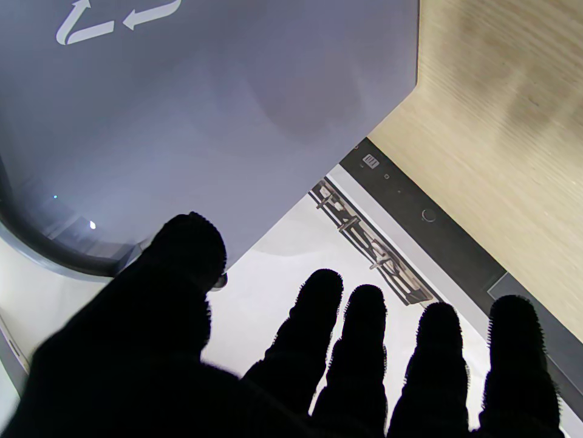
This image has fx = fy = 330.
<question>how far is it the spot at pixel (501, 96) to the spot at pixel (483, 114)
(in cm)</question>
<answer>3.0</answer>
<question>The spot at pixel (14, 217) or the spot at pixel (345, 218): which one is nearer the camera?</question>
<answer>spot at pixel (14, 217)</answer>
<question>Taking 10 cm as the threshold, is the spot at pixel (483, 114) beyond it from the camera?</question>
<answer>yep</answer>
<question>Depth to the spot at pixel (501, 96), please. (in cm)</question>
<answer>21.2</answer>
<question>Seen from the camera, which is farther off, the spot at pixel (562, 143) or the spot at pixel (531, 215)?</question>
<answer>spot at pixel (531, 215)</answer>
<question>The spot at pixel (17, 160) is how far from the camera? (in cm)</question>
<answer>16.7</answer>
